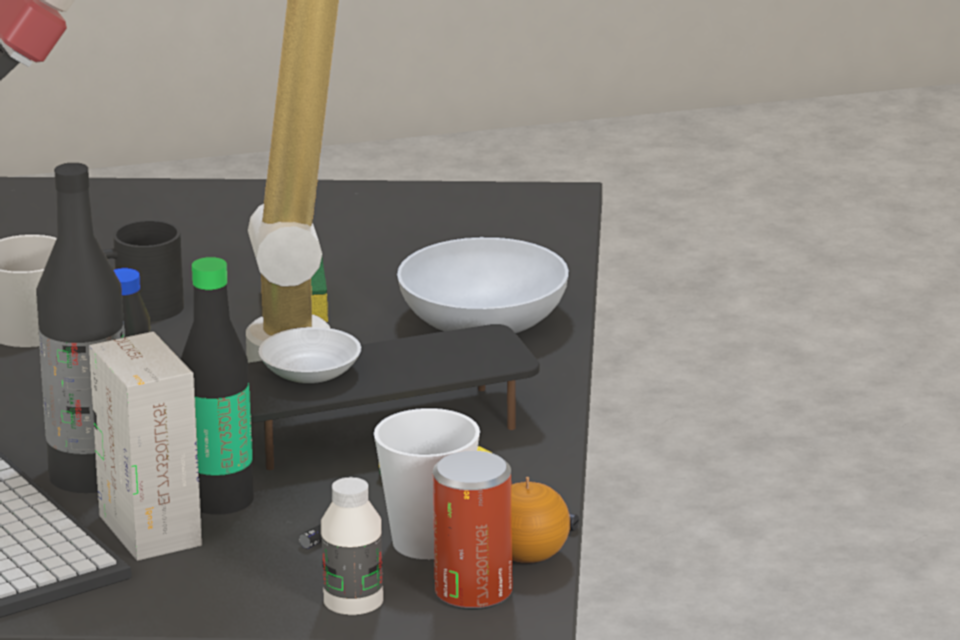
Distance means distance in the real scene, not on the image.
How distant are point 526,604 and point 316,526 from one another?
21.8 cm

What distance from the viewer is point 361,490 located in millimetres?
3226

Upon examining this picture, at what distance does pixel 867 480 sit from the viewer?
5083mm

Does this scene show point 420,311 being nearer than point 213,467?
No

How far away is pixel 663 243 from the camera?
578.1 centimetres

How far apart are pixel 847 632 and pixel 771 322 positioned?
890 mm

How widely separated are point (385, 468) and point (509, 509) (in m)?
0.13

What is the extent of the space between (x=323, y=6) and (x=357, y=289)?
40.9 centimetres

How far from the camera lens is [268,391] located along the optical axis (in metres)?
3.50

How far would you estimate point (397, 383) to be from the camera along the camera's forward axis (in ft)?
11.54

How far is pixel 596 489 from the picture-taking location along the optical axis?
506.9 cm

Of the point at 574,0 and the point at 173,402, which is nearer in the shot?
the point at 173,402

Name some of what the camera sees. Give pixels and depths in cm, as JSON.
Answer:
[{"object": "bowl", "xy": [309, 354], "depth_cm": 356.2}, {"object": "can", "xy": [472, 530], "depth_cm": 322.5}]

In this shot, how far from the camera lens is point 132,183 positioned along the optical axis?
4.10 metres

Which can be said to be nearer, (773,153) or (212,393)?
(212,393)

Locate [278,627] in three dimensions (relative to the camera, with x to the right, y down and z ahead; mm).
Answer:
(-170, 259, 3240)

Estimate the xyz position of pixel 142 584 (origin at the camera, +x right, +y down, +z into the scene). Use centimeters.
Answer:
(-29.0, 22.8, 331.0)

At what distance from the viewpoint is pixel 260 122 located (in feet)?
20.02
